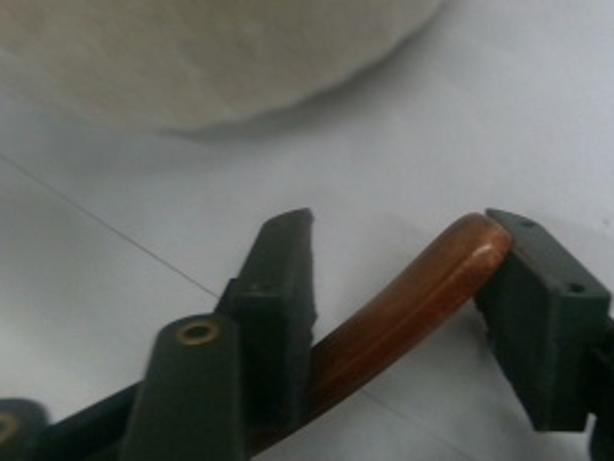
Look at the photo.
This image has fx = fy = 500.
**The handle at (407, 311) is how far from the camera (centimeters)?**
8.1 centimeters

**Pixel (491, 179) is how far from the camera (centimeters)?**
11.9 centimeters

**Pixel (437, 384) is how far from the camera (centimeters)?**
10.5 centimeters

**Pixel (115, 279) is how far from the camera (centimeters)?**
13.7 centimeters

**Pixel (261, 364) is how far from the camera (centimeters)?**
7.4 centimeters

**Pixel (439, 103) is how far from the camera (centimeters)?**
13.0 centimeters

